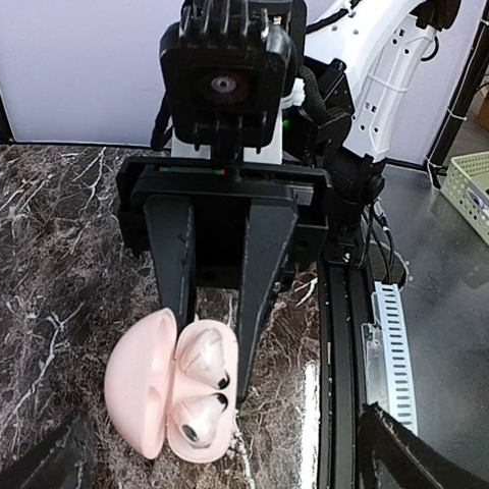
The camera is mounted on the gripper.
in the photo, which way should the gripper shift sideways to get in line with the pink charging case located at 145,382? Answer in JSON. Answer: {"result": "left"}
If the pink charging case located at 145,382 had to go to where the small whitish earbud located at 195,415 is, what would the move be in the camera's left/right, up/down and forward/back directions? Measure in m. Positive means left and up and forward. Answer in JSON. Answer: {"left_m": -0.014, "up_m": -0.011, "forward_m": 0.002}
